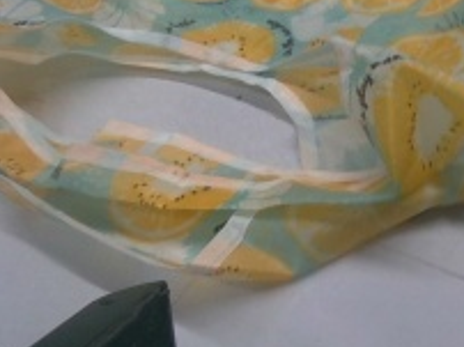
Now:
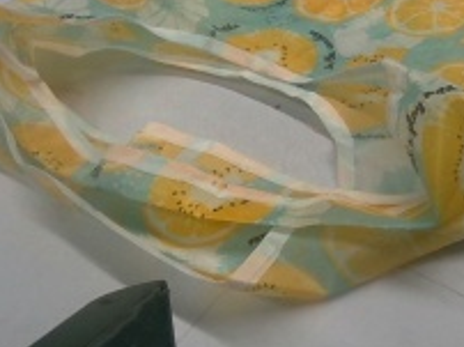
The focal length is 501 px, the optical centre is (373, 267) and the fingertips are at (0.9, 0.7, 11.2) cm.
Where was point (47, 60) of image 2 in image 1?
[6, 70]
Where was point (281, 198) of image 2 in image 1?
[243, 183]
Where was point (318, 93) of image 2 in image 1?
[277, 79]
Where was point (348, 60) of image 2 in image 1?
[305, 45]
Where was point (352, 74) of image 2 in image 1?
[308, 57]
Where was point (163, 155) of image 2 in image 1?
[123, 151]
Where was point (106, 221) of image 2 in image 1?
[72, 222]
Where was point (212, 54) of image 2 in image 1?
[170, 50]
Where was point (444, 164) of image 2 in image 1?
[397, 134]
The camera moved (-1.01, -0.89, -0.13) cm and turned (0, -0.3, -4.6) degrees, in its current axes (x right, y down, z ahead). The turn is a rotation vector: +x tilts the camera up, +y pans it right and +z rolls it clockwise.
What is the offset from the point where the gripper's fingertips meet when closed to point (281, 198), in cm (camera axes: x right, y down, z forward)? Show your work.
In image 1: (243, 183)
Lens distortion: small
Corrected for the turn = (243, 183) rotated by (0, 0.3, 4.6) degrees = (253, 173)
Disparity in x = 253 − 281 = -28 px
Pixels from centre = 253 − 373 = -120 px
Depth = (focal length × move right − pixels from centre × move ahead) / disparity = (501 × (-1.01) − (-120) × (-0.13)) / (-28) = (-506.01 − 15.6) / (-28) = -521.61 / (-28) = 18.6 cm
Right of the camera = (x − centre x) × depth / focal length = (281 − 373) × 18.6 / 501 = -3.4 cm
Down from the camera = (y − centre y) × depth / focal length = (198 − 267) × 18.6 / 501 = -2.6 cm
From the fingertips = (right, down, depth) − fingertips = (-3.4, -2.6, 18.6) − (0.9, 0.7, 11.2) = (-4.3, -3.3, 7.4) cm
Is that point where the fingertips would close? no
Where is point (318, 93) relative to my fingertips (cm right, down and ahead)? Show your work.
In image 1: (277, 79)
Lens distortion: small
Corrected for the turn = (277, 79) rotated by (0, 0.3, 4.6) degrees = (295, 72)
Disparity in x = 295 − 318 = -23 px
Pixels from centre = 295 − 373 = -78 px
Depth = (focal length × move right − pixels from centre × move ahead) / disparity = (501 × (-1.01) − (-78) × (-0.13)) / (-23) = (-506.01 − 10.14) / (-23) = -516.15 / (-23) = 22.4 cm
Right of the camera = (x − centre x) × depth / focal length = (318 − 373) × 22.4 / 501 = -2.5 cm
Down from the camera = (y − centre y) × depth / focal length = (93 − 267) × 22.4 / 501 = -7.8 cm
From the fingertips = (right, down, depth) − fingertips = (-2.5, -7.8, 22.4) − (0.9, 0.7, 11.2) = (-3.4, -8.5, 11.2) cm
Is that point where the fingertips would close? no
